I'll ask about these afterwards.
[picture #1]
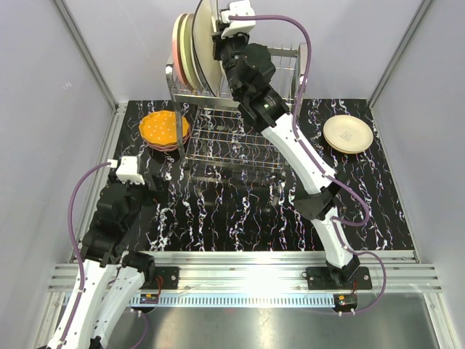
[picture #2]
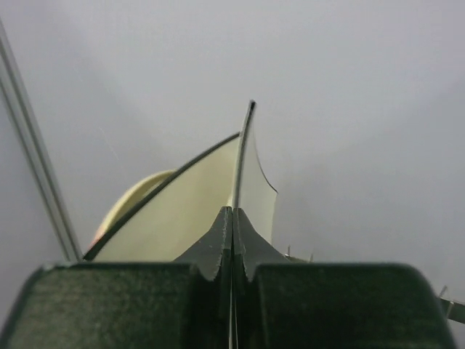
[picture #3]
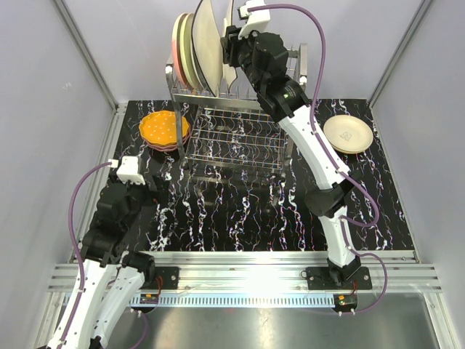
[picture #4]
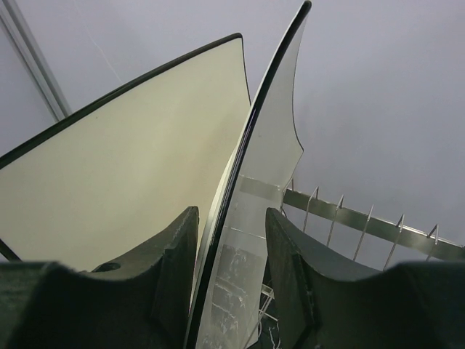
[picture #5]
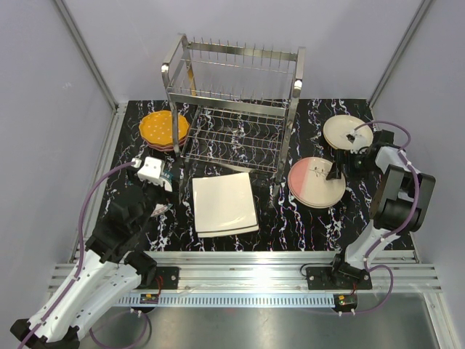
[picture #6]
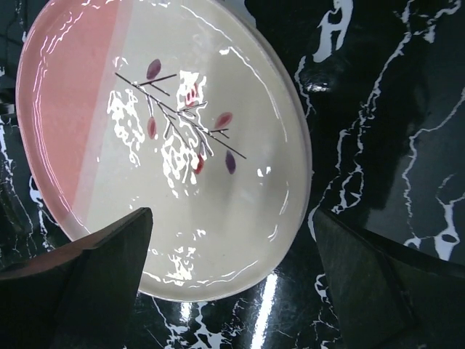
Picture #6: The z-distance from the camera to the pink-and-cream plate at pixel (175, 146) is 0.184 meters.
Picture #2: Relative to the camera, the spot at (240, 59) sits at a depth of 0.412 meters.
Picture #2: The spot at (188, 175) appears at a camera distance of 0.224 meters.
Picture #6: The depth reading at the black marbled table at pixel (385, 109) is 0.142 meters.
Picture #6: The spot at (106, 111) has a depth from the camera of 0.193 meters.
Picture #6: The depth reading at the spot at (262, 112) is 0.152 meters.
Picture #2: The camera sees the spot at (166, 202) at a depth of 0.200 meters.
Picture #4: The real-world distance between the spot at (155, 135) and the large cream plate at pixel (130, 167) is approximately 0.027 meters.
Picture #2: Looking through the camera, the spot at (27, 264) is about 0.623 meters away.
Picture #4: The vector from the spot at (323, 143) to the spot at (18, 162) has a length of 0.385 meters.
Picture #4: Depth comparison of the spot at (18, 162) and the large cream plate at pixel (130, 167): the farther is the large cream plate at pixel (130, 167).
